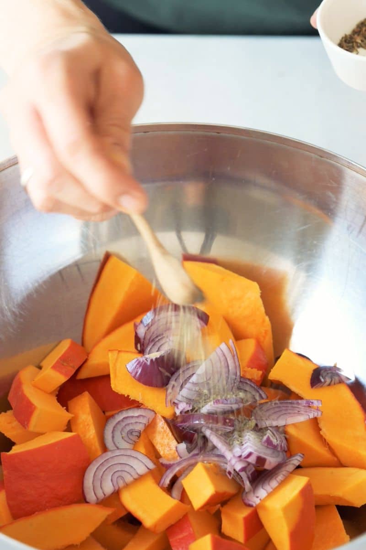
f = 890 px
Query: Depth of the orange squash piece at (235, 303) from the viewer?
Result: Estimated at 543 millimetres.
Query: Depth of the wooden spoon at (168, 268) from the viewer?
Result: Estimated at 473 millimetres.
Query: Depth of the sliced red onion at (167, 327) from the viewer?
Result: Estimated at 518 millimetres.
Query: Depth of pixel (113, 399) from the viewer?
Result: Estimated at 526 millimetres.
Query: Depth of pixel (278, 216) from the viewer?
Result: Estimated at 563 millimetres.
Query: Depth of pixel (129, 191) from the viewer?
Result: Estimated at 391 millimetres.
